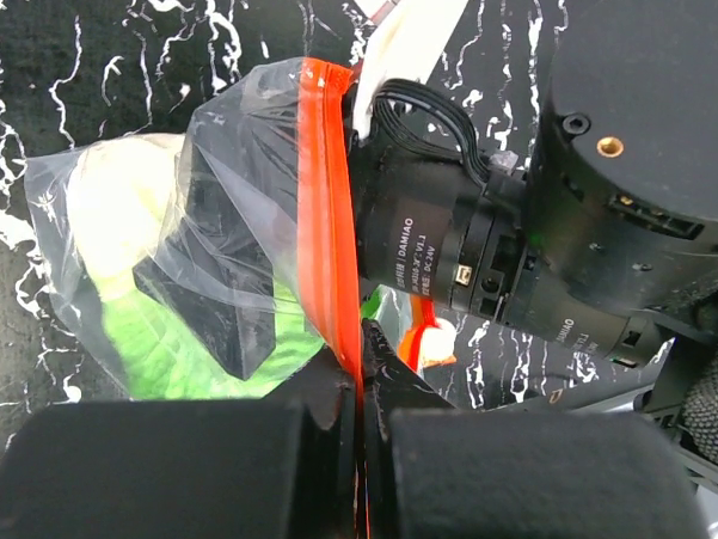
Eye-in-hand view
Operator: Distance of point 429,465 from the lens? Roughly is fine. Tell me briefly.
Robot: Approximately 3 cm.
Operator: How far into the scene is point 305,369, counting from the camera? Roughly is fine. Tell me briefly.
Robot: That's 10 cm.
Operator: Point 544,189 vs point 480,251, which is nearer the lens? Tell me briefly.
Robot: Point 544,189 is closer to the camera.
